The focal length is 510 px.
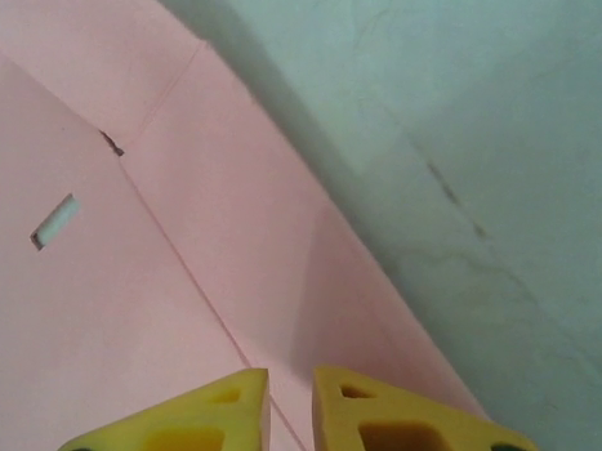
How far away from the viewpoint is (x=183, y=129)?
0.360ft

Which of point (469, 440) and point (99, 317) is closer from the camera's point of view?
point (469, 440)

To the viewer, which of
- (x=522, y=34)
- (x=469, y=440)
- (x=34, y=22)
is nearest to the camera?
(x=469, y=440)

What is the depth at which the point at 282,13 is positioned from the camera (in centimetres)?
10.7

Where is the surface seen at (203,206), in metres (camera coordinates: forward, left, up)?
(0.110, 0.021, 0.004)

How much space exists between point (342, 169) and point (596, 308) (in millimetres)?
52

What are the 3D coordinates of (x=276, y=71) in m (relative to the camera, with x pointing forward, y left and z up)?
(0.108, 0.005, 0.033)

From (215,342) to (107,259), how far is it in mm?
35

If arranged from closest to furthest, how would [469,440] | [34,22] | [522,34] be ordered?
[469,440], [522,34], [34,22]

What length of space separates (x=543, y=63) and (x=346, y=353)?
0.064 m

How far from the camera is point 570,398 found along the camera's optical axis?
9.3 centimetres

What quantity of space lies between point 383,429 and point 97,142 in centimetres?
9.3

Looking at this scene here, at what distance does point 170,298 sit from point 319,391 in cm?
4.8

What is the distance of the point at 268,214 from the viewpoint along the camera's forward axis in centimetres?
10.5

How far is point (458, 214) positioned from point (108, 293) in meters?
0.083

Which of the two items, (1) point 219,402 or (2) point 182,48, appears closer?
(1) point 219,402

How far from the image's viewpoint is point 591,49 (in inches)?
3.45

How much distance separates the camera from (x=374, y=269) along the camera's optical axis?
10.0 centimetres

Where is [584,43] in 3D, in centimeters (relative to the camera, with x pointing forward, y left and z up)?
(8.8, -4.9, 3.2)

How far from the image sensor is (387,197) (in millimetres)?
102

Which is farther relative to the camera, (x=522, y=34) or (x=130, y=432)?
(x=522, y=34)

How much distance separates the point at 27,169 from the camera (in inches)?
5.14

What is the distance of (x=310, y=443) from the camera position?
10.8 centimetres
